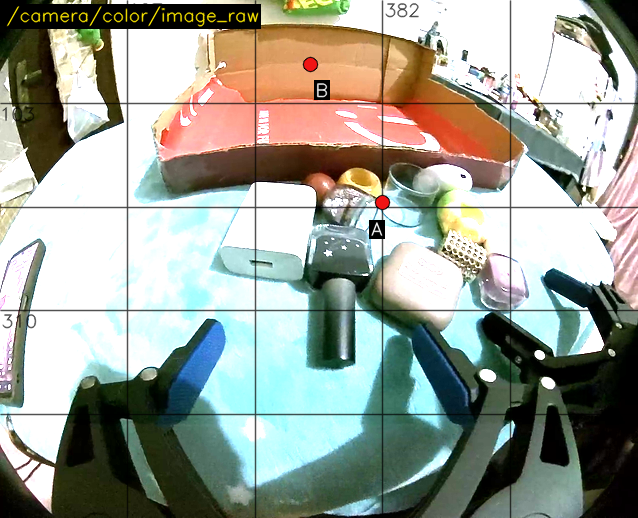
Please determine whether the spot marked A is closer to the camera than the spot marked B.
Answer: Yes
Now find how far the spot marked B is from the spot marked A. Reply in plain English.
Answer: 29.9cm or so.
